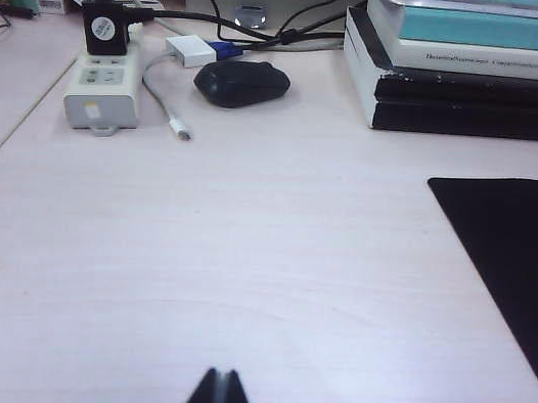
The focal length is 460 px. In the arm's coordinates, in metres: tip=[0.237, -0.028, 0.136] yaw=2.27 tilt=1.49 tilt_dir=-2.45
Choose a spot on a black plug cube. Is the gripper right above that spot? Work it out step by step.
Black plug cube: pixel (106, 31)
Going straight down, the gripper lands: below the picture
Error right in the picture ≈ -0.139 m
Error up in the picture ≈ 0.380 m
Picture right, in the arm's axes = (cos(yaw), sin(yaw)) = (cos(2.27), sin(2.27)) = (-0.644, 0.765)
Picture up, in the arm's axes = (-sin(yaw), cos(yaw)) = (-0.765, -0.644)
Move = error right · picture right + error up · picture up = -0.139 · (-0.644, 0.765) + 0.380 · (-0.765, -0.644) = (-0.201, -0.351) m
New position = tip + move = (0.237, -0.028) + (-0.201, -0.351) = (0.036, -0.379) m
Distance to move = √((-0.201)² + (-0.351)²) = 0.404 m
Lined up (within 0.02 m)? 0.404 ≥ 0.02, so no
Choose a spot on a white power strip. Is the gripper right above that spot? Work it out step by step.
White power strip: pixel (103, 88)
Going straight down, the gripper lands: below the picture
Error right in the picture ≈ -0.125 m
Error up in the picture ≈ 0.308 m
Picture right, in the arm's axes = (cos(yaw), sin(yaw)) = (cos(2.27), sin(2.27)) = (-0.644, 0.765)
Picture up, in the arm's axes = (-sin(yaw), cos(yaw)) = (-0.765, -0.644)
Move = error right · picture right + error up · picture up = -0.125 · (-0.644, 0.765) + 0.308 · (-0.765, -0.644) = (-0.155, -0.294) m
New position = tip + move = (0.237, -0.028) + (-0.155, -0.294) = (0.082, -0.322) m
Distance to move = √((-0.155)² + (-0.294)²) = 0.332 m
Lined up (within 0.02 m)? 0.332 ≥ 0.02, so no
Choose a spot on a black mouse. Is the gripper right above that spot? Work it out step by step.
Black mouse: pixel (240, 83)
Going straight down, the gripper lands: below the picture
Error right in the picture ≈ -0.015 m
Error up in the picture ≈ 0.366 m
Picture right, in the arm's axes = (cos(yaw), sin(yaw)) = (cos(2.27), sin(2.27)) = (-0.644, 0.765)
Picture up, in the arm's axes = (-sin(yaw), cos(yaw)) = (-0.765, -0.644)
Move = error right · picture right + error up · picture up = -0.015 · (-0.644, 0.765) + 0.366 · (-0.765, -0.644) = (-0.270, -0.247) m
New position = tip + move = (0.237, -0.028) + (-0.270, -0.247) = (-0.033, -0.275) m
Distance to move = √((-0.270)² + (-0.247)²) = 0.366 m
Lined up (within 0.02 m)? 0.366 ≥ 0.02, so no
